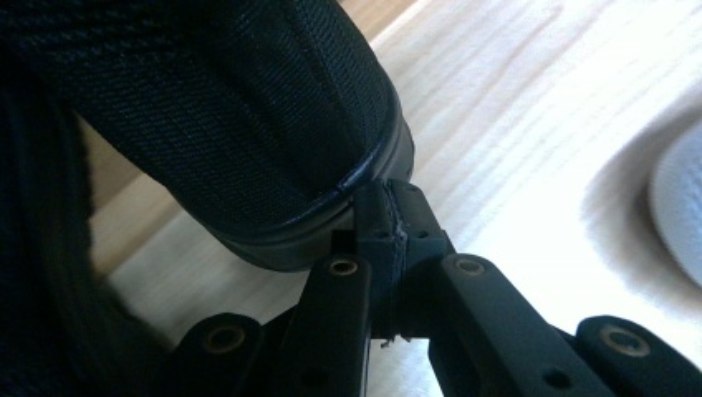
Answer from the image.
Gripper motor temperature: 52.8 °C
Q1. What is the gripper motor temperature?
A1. 52.8 °C

Q2. How far away does the point at (78,30) sit from the point where this was shot in cm?
A2. 7

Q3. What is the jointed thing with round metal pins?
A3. It is the robot's gripper.

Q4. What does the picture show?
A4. A robot gripper is closed at the edge of a dark woven item with smooth trim, above a pale wood-grain surface, with a rounded white object at the right.

Q5. From where this photo was taken, how far away is the spot near (249,106) in cm?
A5. 9

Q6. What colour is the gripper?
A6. Black

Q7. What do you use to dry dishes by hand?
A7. A tea towel

